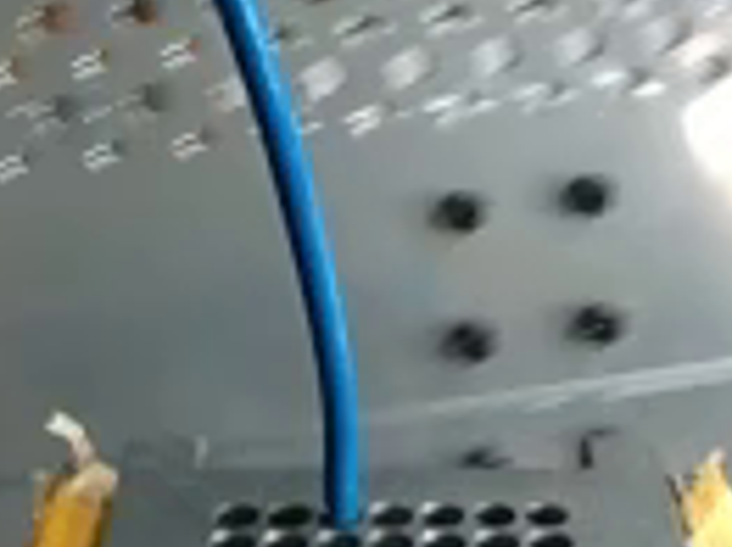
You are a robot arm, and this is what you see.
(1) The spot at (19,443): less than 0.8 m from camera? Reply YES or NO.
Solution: YES
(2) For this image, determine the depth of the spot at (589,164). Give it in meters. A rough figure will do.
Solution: About 0.39 m
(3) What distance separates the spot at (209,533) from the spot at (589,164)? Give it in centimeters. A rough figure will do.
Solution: About 29 cm
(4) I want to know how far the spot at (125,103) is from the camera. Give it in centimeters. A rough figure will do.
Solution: About 38 cm
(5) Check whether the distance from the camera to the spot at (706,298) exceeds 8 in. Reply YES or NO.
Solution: YES
